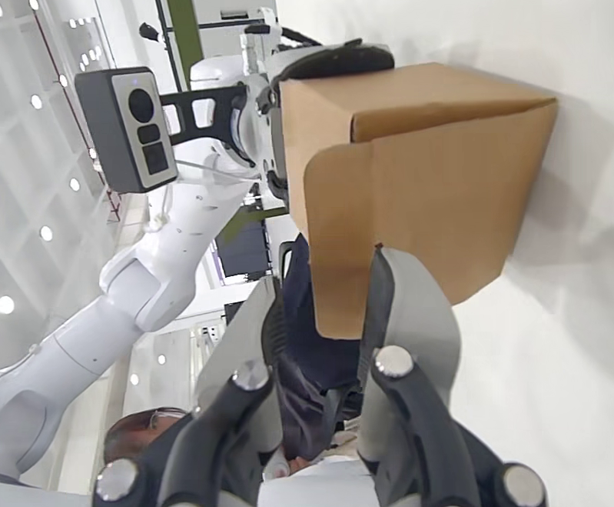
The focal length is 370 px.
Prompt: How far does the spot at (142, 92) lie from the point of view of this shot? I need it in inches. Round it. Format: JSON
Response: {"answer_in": 8}

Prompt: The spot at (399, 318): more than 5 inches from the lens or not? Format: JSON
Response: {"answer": false}

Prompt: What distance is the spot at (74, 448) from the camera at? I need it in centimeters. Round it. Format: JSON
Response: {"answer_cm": 420}

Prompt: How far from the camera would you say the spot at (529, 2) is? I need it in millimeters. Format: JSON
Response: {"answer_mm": 124}

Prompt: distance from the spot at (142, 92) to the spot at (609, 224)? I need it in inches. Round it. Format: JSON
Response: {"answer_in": 9}

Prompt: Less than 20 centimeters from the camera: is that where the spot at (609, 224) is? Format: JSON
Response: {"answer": true}

